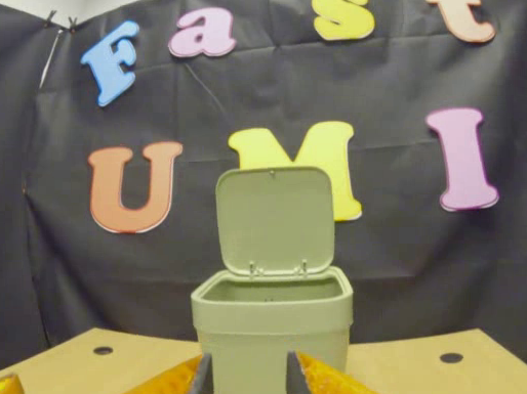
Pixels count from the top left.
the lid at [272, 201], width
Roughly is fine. 19 cm
